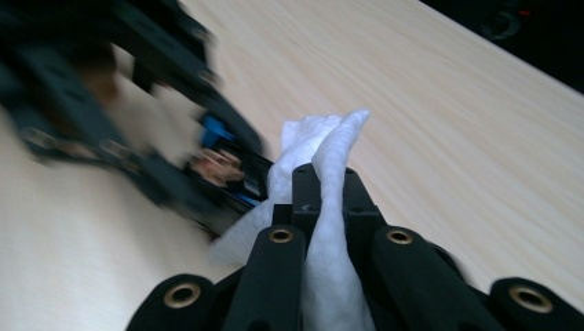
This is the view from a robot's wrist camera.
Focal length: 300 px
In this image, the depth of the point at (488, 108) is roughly 29.1 centimeters.
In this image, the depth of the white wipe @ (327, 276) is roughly 6.7 centimeters.
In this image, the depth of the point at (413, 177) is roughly 21.9 centimeters.
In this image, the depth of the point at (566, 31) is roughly 126.3 centimeters.
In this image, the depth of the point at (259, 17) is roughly 34.1 centimeters.
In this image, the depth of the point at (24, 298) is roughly 13.7 centimeters.
